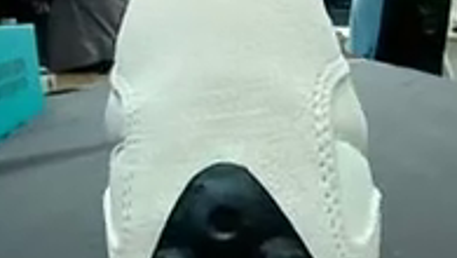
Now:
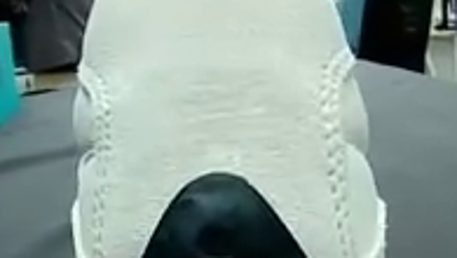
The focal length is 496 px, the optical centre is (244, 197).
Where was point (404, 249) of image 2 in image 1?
[409, 242]
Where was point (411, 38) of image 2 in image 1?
[429, 40]
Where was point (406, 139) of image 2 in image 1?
[415, 138]
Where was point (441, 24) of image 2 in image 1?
out of view
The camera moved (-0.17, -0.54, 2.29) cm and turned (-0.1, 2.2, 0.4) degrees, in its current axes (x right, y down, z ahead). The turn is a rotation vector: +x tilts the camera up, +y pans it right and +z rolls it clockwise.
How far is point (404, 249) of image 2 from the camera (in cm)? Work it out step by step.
In image 1: (409, 242)
Lens distortion: too large to triangulate
Depth ≈ 21.1 cm
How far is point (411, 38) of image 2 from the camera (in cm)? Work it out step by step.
In image 1: (429, 40)
Lens distortion: too large to triangulate
Depth ≈ 229.8 cm
